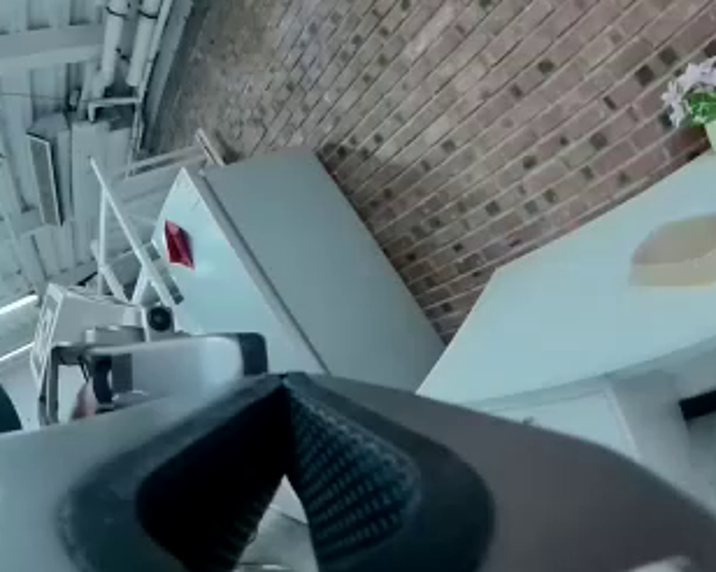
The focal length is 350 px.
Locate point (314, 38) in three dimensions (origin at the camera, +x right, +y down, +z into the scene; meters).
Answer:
(-0.122, -0.865, 1.036)

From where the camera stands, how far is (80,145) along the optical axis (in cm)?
168.0

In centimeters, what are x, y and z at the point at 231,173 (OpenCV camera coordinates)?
(-37.3, -32.9, 95.6)

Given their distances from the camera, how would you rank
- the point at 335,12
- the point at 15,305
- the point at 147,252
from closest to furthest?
the point at 335,12, the point at 147,252, the point at 15,305

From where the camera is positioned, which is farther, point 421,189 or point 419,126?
point 421,189

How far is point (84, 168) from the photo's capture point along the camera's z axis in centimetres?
190.4

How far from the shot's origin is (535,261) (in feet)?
3.063

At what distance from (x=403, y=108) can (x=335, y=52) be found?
0.318 metres

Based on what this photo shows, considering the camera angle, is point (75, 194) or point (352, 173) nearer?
point (352, 173)

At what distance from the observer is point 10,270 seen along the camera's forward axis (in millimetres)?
2802

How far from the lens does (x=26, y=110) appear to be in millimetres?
1411

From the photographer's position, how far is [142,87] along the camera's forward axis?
4.981ft

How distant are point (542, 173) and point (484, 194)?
0.180 m

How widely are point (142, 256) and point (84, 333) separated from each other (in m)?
1.197

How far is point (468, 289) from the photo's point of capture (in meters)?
1.222

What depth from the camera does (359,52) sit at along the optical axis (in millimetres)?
988

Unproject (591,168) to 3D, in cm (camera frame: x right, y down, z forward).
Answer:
(61.3, -27.0, 82.3)

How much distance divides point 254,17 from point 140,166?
1.336 m

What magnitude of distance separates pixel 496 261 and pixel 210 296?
0.915 m

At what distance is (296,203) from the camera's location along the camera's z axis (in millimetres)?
1088

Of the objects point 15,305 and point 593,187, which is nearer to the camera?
point 593,187

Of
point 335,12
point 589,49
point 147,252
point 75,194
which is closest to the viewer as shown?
point 589,49

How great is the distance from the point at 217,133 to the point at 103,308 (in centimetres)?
169.9
